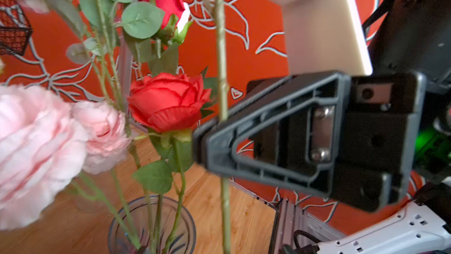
Question: I'm trying to figure out the layout here. Is the pink bloom located at (7, 140) on the left or the right of the red rose located at (166, 98) in the photo?
Answer: left

Question: The pink bloom located at (7, 140) is the target. Does the red rose located at (166, 98) need to go farther from the camera or closer to it to reach it? Answer with one word.
Answer: closer

Question: Considering only the image's vertical axis, to reach the pink bloom located at (7, 140), which way does the red rose located at (166, 98) need to move?
Answer: down

